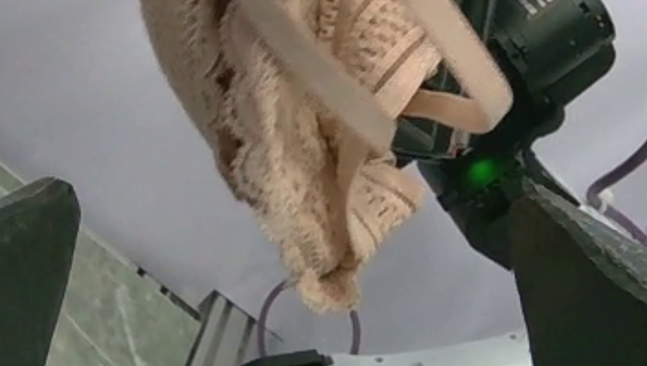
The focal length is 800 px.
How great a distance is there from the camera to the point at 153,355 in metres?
0.70

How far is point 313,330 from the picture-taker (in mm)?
862

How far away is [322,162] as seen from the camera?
0.18 metres

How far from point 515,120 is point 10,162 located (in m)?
0.58

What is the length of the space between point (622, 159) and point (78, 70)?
0.54m

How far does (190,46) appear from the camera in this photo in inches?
6.27

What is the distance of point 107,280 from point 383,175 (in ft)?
1.90

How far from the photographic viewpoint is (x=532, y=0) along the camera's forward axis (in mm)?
373

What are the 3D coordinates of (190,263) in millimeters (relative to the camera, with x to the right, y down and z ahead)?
(-139, 82, 837)

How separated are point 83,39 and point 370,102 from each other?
2.126 ft

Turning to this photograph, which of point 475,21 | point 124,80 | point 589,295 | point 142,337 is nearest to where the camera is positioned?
point 589,295

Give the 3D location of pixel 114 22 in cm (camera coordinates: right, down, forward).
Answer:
(-20.0, -15.4, 74.8)

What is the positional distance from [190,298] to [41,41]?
0.30 metres

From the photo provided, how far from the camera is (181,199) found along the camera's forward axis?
81.1 cm

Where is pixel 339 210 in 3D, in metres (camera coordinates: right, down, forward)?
(0.004, 0.006, 0.186)

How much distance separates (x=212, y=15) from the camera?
156 mm

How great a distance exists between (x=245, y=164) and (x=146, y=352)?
56.8cm

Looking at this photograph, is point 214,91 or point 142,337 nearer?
point 214,91

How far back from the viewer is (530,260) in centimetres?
13.4

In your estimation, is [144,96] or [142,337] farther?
[144,96]

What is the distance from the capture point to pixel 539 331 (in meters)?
0.13

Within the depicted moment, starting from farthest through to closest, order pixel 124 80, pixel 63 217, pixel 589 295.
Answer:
pixel 124 80, pixel 63 217, pixel 589 295

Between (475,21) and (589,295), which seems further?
(475,21)
